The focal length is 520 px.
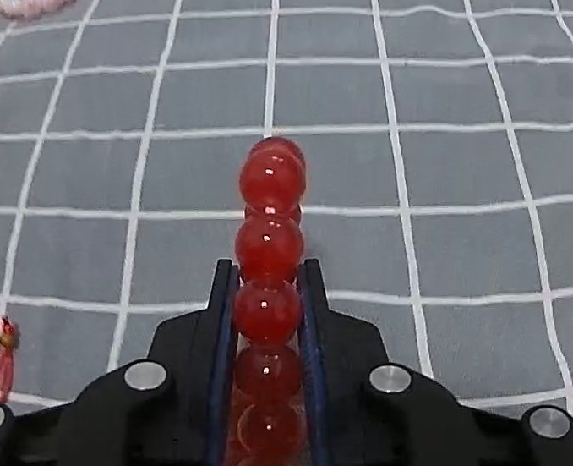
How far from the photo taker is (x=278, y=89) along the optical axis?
8.35 inches

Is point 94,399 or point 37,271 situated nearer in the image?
point 94,399

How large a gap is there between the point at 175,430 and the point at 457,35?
0.712ft

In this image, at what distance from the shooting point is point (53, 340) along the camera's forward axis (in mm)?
167

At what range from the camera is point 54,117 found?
210mm

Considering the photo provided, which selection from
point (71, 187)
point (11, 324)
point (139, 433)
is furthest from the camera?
point (71, 187)

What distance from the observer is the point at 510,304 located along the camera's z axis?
0.544ft

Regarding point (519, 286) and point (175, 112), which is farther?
point (175, 112)

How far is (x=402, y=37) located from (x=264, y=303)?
0.172m

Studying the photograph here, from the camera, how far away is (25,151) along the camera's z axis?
0.203 m

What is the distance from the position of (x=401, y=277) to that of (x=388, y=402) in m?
0.105

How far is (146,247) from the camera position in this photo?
182 millimetres

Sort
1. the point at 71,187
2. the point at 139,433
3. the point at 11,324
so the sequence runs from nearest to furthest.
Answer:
the point at 139,433 < the point at 11,324 < the point at 71,187

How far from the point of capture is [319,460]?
6.7 cm

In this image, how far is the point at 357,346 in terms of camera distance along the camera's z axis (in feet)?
0.289

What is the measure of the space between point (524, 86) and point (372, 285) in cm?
11.6

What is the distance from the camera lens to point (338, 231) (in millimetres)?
182

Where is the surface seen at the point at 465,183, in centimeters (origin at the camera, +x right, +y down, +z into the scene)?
(6.7, -1.7, 18.8)

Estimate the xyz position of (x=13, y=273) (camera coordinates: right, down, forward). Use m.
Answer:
(-0.102, 0.018, 0.178)

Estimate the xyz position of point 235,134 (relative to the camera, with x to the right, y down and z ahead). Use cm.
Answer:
(-2.0, -3.9, 20.3)

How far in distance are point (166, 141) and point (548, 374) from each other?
166 millimetres

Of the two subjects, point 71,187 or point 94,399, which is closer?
point 94,399

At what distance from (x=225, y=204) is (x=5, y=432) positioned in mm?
136
